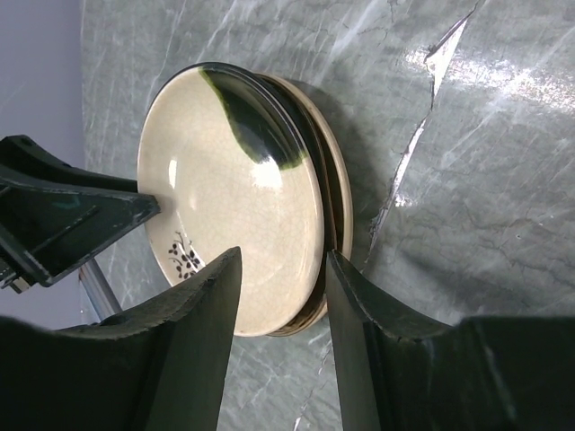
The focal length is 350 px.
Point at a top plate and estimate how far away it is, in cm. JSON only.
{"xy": [225, 162], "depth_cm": 20.4}
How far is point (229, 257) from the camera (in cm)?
12.9
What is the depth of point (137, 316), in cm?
7.8
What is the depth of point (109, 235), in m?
0.235
